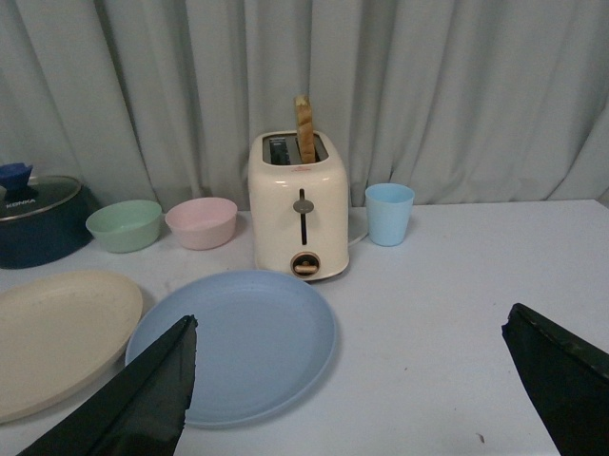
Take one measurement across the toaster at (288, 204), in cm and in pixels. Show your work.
Physical span ≈ 12.6 cm
Opposite edges: (250, 205), (348, 204)
Apparent span = √((348 - 250)² + (205 - 204)²) = 98 px
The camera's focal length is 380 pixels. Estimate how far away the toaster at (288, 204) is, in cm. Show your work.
Distance = focal length × physical span / apparent span = 380 × 12.6 / 98 = 48.9 cm
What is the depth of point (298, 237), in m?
0.49
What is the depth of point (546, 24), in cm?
55.7
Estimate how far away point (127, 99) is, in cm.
61.7
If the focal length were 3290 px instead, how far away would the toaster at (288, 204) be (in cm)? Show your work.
Distance = focal length × physical span / apparent span = 3290 × 12.6 / 98 = 423.0 cm
